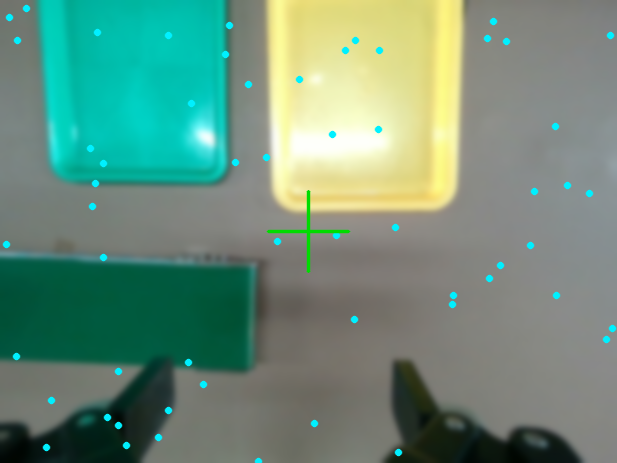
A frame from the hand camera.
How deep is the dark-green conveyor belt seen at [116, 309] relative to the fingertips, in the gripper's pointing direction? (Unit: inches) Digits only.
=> 13.4
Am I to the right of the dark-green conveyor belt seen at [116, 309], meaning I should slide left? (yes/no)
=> yes
